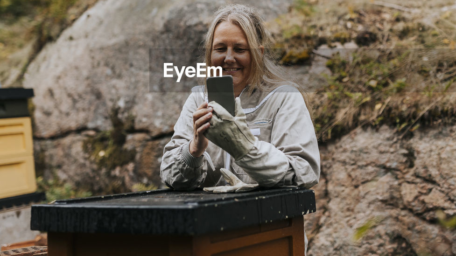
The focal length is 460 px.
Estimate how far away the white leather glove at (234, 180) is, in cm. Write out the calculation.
Edge pixels: (204, 187), (257, 187)
True size ≈ 22.8 cm
Size in pixels = 257 - 204 = 53 px
Distance from the camera = focal length · true size / size in pixels = 460 · 22.8 / 53 = 197.9 cm
